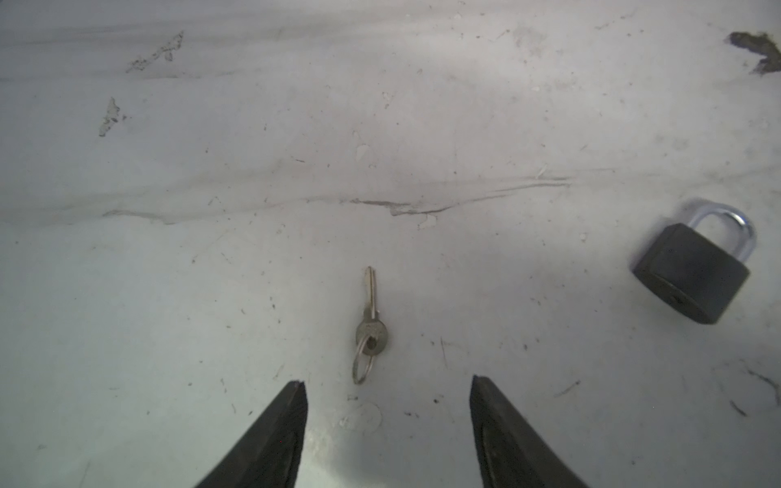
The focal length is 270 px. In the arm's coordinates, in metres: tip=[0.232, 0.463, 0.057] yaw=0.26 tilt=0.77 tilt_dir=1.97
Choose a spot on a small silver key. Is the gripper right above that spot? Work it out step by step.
Small silver key: at (371, 325)
Where the gripper would land: (393, 373)
Error right in the picture ≈ -0.010 m
Error up in the picture ≈ 0.020 m
Picture right, in the arm's axes = (cos(yaw), sin(yaw)) = (cos(0.26), sin(0.26)) = (0.966, 0.257)
Picture up, in the arm's axes = (-sin(yaw), cos(yaw)) = (-0.257, 0.966)
Move = error right × picture right + error up × picture up = -0.010 × (0.966, 0.257) + 0.020 × (-0.257, 0.966) = (-0.015, 0.017) m
New position = tip + move = (0.232, 0.463) + (-0.015, 0.017) = (0.217, 0.480) m
Distance to move = √((-0.015)² + 0.017²) = 0.023 m
Lined up (within 0.02 m)? 0.023 ≥ 0.02, so no
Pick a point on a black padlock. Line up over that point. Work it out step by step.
Black padlock: at (692, 271)
Where the gripper would land: (393, 373)
Error right in the picture ≈ 0.132 m
Error up in the picture ≈ 0.040 m
Picture right, in the arm's axes = (cos(yaw), sin(yaw)) = (cos(0.26), sin(0.26)) = (0.966, 0.257)
Picture up, in the arm's axes = (-sin(yaw), cos(yaw)) = (-0.257, 0.966)
Move = error right × picture right + error up × picture up = 0.132 × (0.966, 0.257) + 0.040 × (-0.257, 0.966) = (0.117, 0.073) m
New position = tip + move = (0.232, 0.463) + (0.117, 0.073) = (0.349, 0.536) m
Distance to move = √(0.117² + 0.073²) = 0.138 m
Lined up before the move (within 0.02 m)? 0.138 ≥ 0.02, so no
